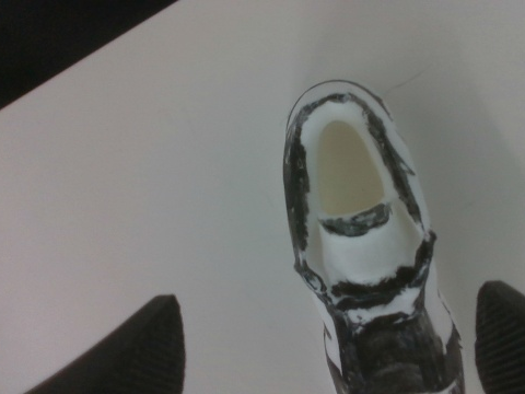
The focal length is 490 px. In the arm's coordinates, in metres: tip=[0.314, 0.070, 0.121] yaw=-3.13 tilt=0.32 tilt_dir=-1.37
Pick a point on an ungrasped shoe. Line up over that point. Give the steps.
Ungrasped shoe: pixel (364, 229)
Spot straight below the gripper: (342, 282)
Gap right in the image ≈ 0.007 m
Gap up in the image ≈ 0.017 m
Image right, in the arm's axes = (cos(yaw), sin(yaw)) = (cos(-3.13), sin(-3.13)) = (-1.000, -0.012)
Image up, in the arm's axes = (-sin(yaw), cos(yaw)) = (0.012, -1.000)
Move = gap right × image right + gap up × image up = 0.007 × (-1.000, -0.012) + 0.017 × (0.012, -1.000) = (-0.007, -0.017) m
Goal = tip + move = (0.314, 0.070) + (-0.007, -0.017) = (0.307, 0.053) m
Distance to move = √((-0.007)² + (-0.017)²) = 0.018 m
Lined up before the move (within 0.02 m)? 0.018 < 0.02, so yes
